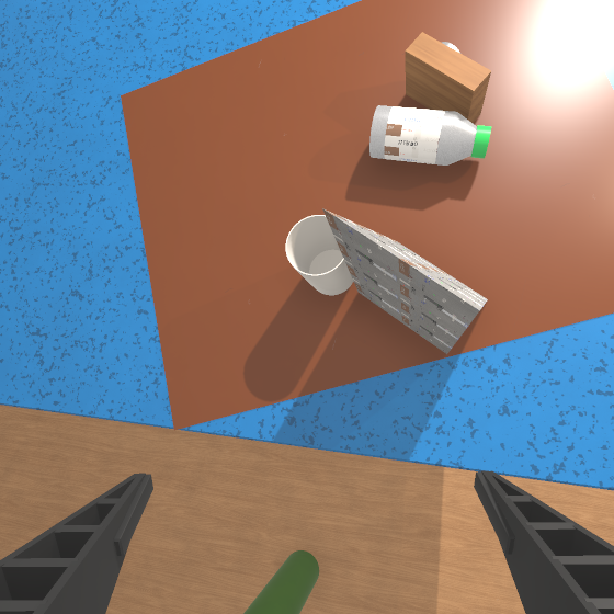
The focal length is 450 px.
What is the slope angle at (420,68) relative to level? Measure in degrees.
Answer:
90
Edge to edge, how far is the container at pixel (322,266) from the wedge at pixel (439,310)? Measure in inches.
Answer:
0.3
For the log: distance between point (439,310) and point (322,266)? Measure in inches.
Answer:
7.6
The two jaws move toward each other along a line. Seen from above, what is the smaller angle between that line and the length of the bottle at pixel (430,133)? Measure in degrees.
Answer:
14
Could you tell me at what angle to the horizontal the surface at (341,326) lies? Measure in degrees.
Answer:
0
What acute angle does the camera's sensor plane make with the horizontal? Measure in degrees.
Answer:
17
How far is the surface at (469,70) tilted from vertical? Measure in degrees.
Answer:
90
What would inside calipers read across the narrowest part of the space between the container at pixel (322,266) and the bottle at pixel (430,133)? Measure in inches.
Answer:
3.9
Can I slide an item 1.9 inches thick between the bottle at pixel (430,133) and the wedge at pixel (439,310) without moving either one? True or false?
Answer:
True.
